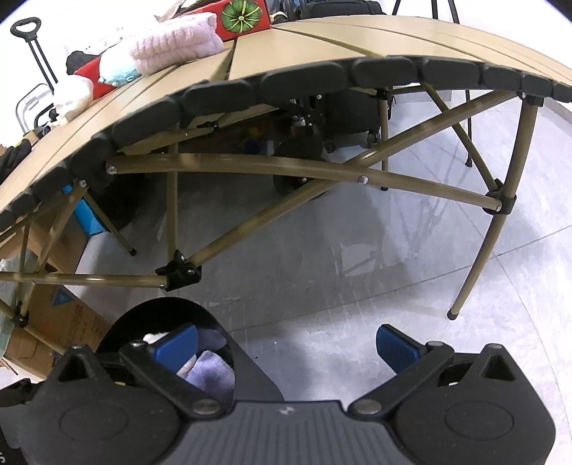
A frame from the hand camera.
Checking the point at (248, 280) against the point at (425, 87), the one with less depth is the point at (425, 87).
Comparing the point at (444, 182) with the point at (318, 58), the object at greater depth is the point at (444, 182).
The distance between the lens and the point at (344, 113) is 786 millimetres.
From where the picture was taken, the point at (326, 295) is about 573 millimetres away.
